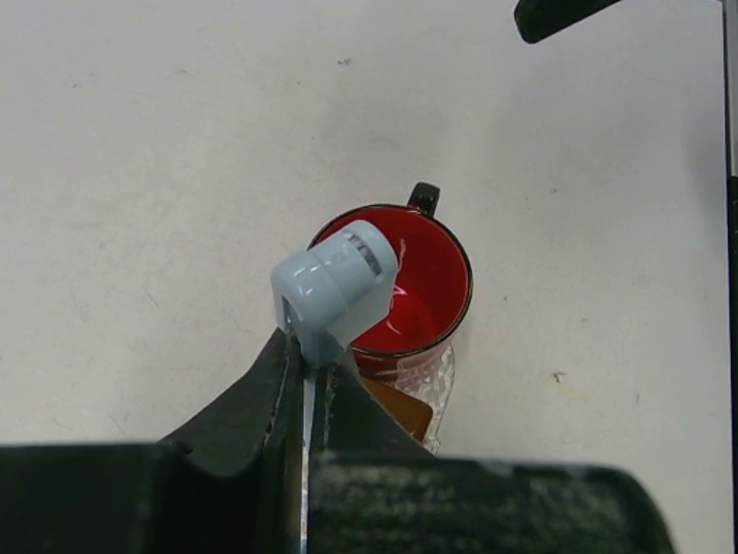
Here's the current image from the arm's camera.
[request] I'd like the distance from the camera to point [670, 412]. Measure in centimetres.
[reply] In camera coordinates, point [670, 412] has a depth of 36.2cm.
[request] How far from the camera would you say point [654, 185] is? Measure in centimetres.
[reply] The depth of point [654, 185] is 44.6cm.
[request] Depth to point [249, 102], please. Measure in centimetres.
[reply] The z-distance from the camera to point [249, 102] is 47.1cm.
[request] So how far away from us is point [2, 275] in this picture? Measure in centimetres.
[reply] Point [2, 275] is at a depth of 38.4cm.
